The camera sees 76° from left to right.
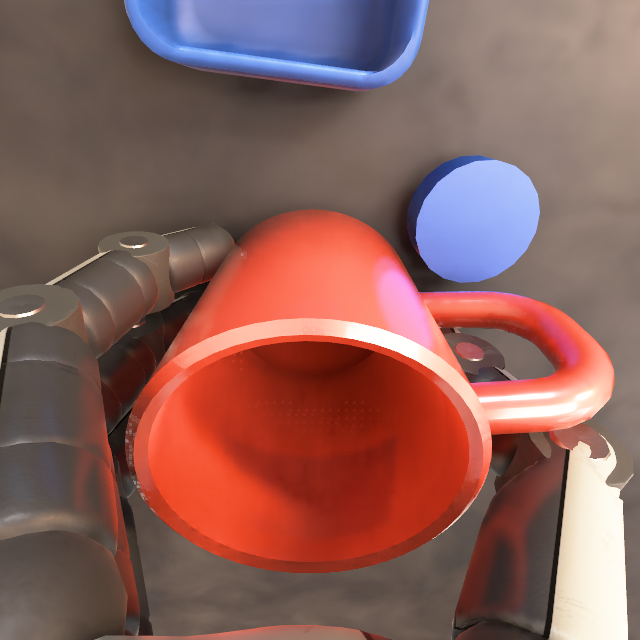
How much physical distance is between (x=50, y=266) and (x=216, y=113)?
7.4 cm

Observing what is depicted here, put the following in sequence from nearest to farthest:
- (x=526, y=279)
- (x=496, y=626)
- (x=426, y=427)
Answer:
1. (x=496, y=626)
2. (x=426, y=427)
3. (x=526, y=279)

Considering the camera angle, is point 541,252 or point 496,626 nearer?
point 496,626

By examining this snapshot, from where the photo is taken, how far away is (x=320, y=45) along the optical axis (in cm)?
10.4

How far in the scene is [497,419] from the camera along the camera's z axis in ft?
0.265

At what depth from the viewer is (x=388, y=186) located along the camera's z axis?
0.407 feet

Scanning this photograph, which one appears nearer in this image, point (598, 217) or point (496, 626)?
point (496, 626)

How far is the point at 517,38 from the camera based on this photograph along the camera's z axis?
0.107 m

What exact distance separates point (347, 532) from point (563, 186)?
0.389 ft

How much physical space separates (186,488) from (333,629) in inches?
2.31

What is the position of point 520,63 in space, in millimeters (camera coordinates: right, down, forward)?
(54, -70, 110)

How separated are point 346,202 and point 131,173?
0.212 feet

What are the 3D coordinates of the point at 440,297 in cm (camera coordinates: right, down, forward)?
(3.5, -0.7, 11.9)

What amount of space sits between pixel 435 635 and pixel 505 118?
0.285m

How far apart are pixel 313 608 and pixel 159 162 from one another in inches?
9.54

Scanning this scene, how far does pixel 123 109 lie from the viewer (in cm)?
11.2

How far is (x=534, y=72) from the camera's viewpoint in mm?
111

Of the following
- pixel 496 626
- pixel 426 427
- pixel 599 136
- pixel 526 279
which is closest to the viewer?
pixel 496 626

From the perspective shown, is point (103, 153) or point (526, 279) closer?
point (103, 153)

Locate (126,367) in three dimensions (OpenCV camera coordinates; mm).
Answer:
(-47, 12, 99)

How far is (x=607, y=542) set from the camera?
0.068 meters

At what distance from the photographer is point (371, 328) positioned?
61 mm

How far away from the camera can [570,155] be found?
4.78 inches
